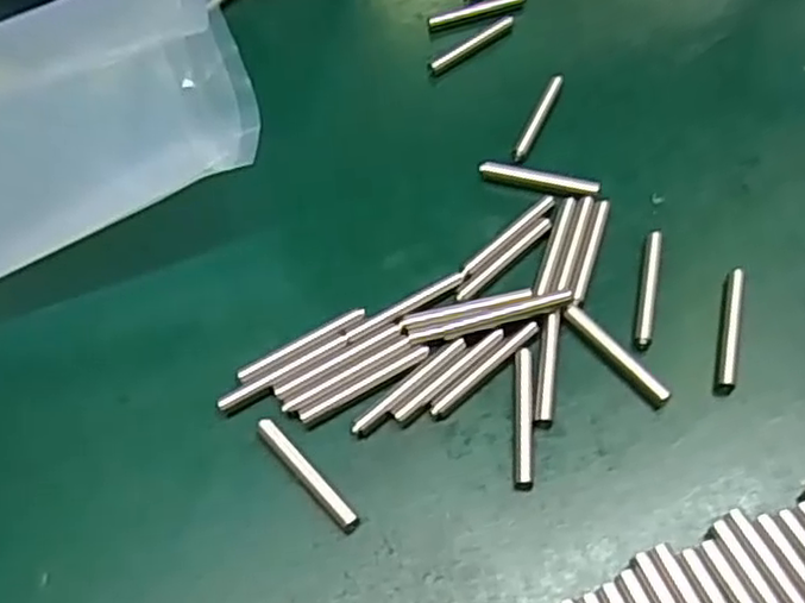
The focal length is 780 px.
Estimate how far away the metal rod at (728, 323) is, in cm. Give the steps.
Opposite edges: (736, 268), (724, 394)
True size ≈ 5.4 cm
Size in pixels = √((736 − 724)² + (394 − 268)²) = 127 px
Depth = focal length × true size ÷ size in pixels = 780 × 5.4 ÷ 127 = 33.2 cm
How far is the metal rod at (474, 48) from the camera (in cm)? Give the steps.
Opposite edges: (429, 72), (514, 20)
True size ≈ 5.5 cm
Size in pixels = √((514 − 429)² + (72 − 20)²) = 100 px
Depth = focal length × true size ÷ size in pixels = 780 × 5.5 ÷ 100 = 42.9 cm
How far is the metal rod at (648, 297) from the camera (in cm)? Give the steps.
Opposite edges: (655, 230), (642, 350)
True size ≈ 5.3 cm
Size in pixels = √((655 − 642)² + (350 − 230)²) = 121 px
Depth = focal length × true size ÷ size in pixels = 780 × 5.3 ÷ 121 = 34.2 cm
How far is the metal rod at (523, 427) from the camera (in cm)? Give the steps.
Opposite edges: (524, 347), (523, 489)
True size ≈ 5.7 cm
Size in pixels = √((524 − 523)² + (489 − 347)²) = 142 px
Depth = focal length × true size ÷ size in pixels = 780 × 5.7 ÷ 142 = 31.3 cm
